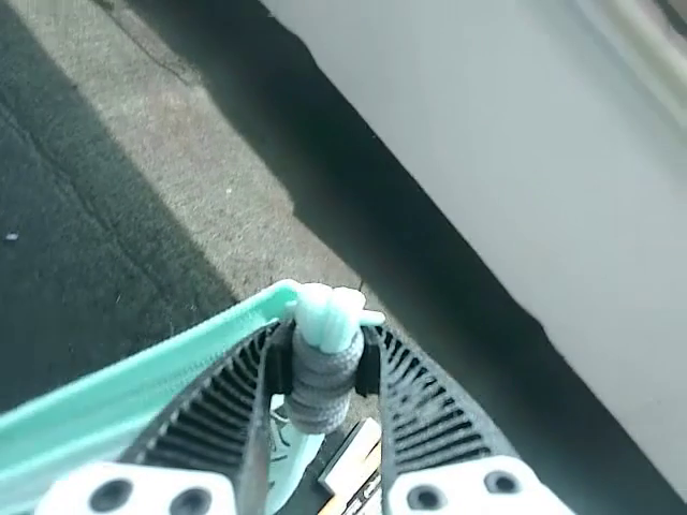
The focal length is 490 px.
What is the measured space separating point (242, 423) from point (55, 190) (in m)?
0.361

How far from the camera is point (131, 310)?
365mm

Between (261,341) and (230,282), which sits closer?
(261,341)

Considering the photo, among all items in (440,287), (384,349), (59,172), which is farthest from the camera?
(440,287)

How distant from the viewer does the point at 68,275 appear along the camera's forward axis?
0.356 metres

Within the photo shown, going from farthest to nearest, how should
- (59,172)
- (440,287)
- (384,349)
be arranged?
(440,287) > (59,172) > (384,349)

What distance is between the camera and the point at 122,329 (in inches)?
14.01

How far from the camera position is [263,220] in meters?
0.454

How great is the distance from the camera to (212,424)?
0.303ft

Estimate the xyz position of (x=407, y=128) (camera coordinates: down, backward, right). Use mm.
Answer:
(-120, -483, 69)

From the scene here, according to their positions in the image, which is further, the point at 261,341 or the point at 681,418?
the point at 681,418

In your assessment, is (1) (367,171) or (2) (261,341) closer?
(2) (261,341)

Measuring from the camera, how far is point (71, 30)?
437mm

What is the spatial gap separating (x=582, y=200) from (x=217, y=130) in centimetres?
33.6

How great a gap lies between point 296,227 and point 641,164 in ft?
0.952

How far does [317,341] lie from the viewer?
0.392ft

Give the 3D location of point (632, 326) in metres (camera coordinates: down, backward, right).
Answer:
(0.070, -0.444, 0.268)

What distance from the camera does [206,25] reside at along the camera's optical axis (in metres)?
0.517

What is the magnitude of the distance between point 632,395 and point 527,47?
352 millimetres

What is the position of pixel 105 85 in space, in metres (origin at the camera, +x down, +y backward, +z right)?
(-0.145, -0.433, -0.205)

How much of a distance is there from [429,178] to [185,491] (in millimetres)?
456

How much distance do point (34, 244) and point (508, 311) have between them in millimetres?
463

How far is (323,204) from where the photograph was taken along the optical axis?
1.622 ft
